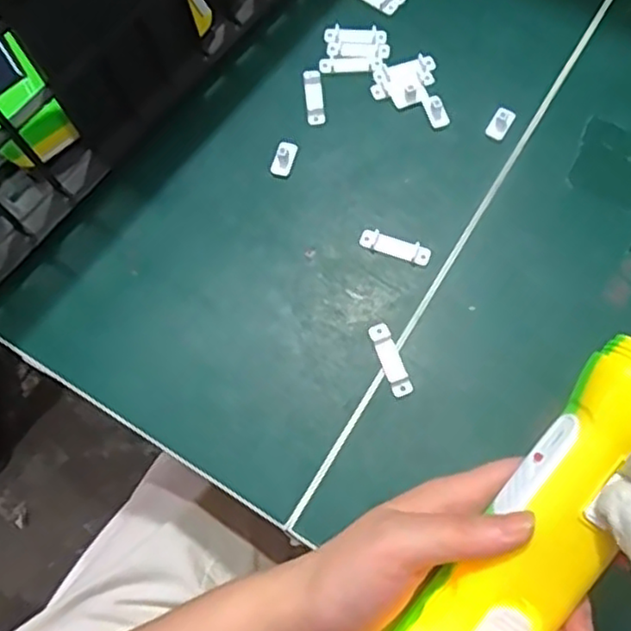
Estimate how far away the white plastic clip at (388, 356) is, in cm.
33.8
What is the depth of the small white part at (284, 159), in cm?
38.1
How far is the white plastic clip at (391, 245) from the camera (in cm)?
36.1
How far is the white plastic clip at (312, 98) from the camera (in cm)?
39.7
